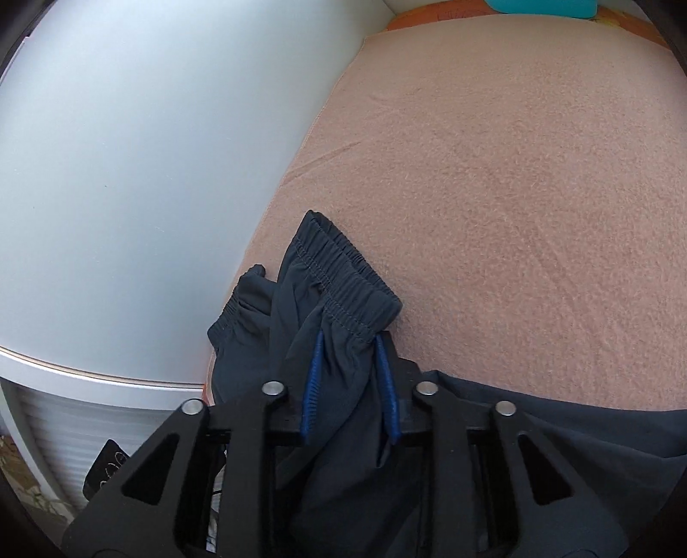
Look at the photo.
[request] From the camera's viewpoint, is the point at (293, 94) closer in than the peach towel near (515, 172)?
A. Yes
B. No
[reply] B
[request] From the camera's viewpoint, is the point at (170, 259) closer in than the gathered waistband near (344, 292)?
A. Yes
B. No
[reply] B
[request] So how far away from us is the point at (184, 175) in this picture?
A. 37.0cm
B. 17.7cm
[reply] B
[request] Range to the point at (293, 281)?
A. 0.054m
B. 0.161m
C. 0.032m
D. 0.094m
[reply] B
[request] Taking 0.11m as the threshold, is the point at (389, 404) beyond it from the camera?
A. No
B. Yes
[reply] A
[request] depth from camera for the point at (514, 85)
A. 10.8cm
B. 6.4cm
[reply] A
